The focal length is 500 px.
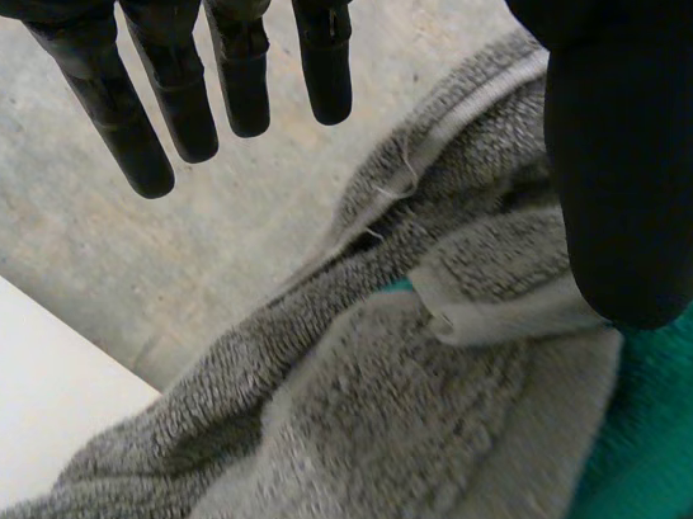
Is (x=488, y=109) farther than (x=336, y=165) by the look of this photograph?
No

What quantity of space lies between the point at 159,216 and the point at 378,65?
0.771 ft

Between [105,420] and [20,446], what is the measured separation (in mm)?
63

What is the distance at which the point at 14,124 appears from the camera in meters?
0.40

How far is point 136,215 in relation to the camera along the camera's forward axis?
16.45 inches

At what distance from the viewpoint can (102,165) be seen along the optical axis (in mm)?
414

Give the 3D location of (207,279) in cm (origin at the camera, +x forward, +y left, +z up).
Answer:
(42.7, 12.0, -1.8)

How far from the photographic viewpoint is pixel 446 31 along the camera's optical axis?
463mm

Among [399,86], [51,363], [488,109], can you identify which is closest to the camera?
[488,109]

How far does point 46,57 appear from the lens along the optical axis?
1.336 ft

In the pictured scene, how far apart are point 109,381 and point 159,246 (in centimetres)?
11.7

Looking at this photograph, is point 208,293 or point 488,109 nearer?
point 488,109

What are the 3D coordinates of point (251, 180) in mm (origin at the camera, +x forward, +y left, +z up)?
(434, 82, 68)

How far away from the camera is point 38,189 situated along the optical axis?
0.41 m

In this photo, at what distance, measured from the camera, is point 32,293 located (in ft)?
1.32

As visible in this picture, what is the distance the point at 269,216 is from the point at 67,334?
19.0cm

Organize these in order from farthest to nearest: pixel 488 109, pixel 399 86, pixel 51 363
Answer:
pixel 399 86 > pixel 51 363 > pixel 488 109

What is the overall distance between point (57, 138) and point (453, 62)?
0.35m

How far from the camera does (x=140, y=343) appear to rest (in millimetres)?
418

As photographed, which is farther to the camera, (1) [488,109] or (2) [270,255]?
(2) [270,255]

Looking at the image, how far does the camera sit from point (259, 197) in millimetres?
435

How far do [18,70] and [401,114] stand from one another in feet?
1.06

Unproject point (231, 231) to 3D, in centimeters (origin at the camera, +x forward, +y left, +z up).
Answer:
(43.1, 10.0, 2.4)
